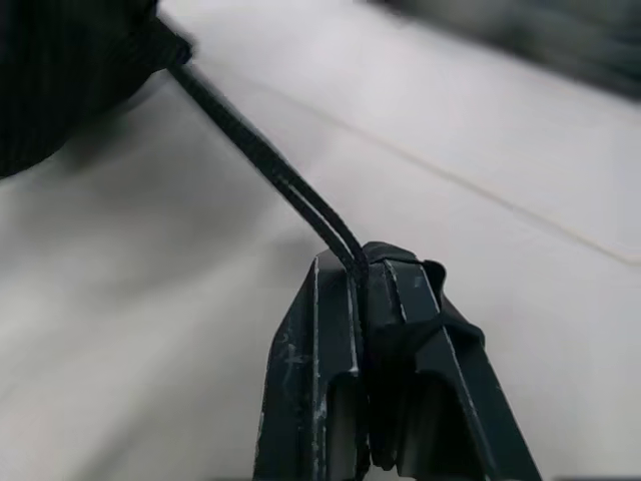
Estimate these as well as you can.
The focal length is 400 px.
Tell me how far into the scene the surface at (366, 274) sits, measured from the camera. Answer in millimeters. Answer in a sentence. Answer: It's 72 mm away.
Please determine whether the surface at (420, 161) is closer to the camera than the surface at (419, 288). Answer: no
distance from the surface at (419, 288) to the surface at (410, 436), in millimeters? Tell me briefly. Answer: About 24 mm.
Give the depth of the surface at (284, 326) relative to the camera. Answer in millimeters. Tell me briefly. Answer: About 64 mm from the camera.
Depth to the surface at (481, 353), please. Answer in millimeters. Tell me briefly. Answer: Roughly 61 mm.
